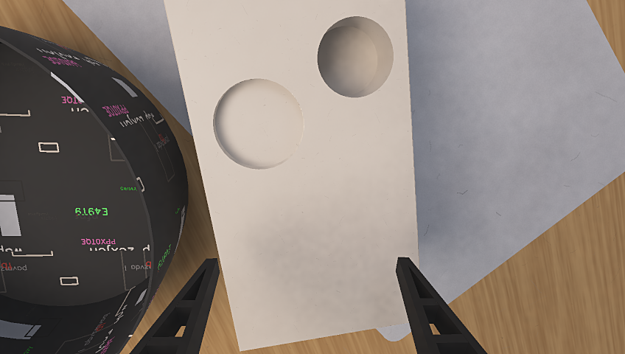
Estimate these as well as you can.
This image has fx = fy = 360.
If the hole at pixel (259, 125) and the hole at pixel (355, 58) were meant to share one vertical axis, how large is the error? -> 50 mm.
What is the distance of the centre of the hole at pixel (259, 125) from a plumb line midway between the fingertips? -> 54 mm.
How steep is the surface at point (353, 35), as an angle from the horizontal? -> 0 deg.
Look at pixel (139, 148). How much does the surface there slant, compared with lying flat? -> 89 deg.
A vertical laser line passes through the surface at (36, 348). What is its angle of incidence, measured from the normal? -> 86 deg.
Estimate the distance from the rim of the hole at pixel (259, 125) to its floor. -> 5 mm.
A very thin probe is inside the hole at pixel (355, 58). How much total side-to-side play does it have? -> 33 mm.
